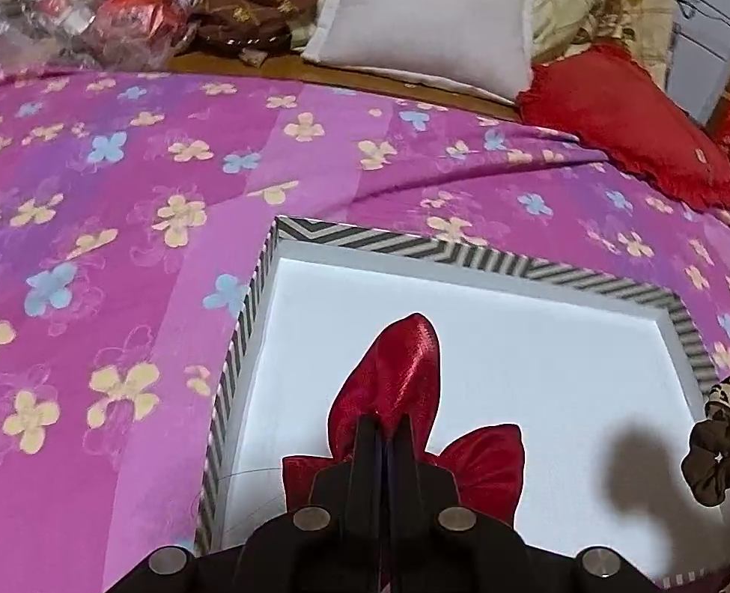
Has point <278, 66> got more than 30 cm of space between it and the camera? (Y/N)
Y
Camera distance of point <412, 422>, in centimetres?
about 12.6 cm
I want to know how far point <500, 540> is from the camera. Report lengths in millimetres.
about 70 mm
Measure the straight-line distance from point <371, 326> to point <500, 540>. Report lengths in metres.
about 0.219 m
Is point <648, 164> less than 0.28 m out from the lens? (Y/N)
N
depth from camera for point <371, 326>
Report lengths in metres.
about 0.287 m
